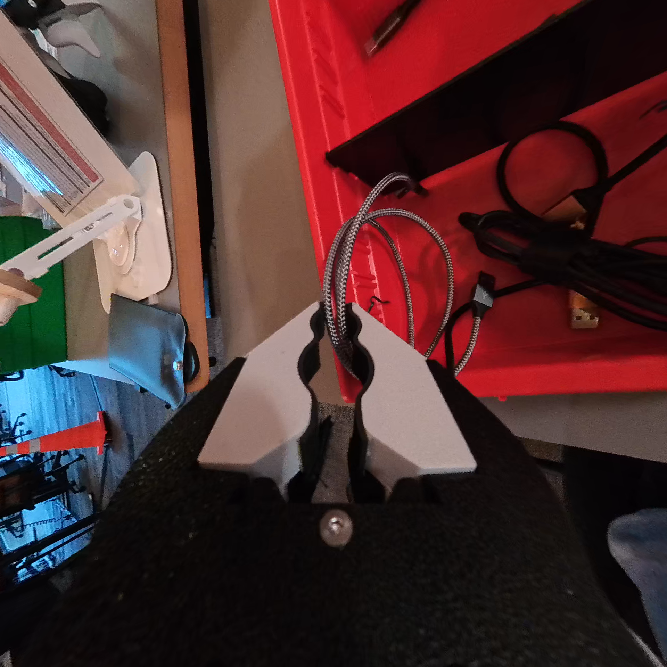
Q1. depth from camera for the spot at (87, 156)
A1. 0.34m

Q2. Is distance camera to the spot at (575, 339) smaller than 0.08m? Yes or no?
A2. No

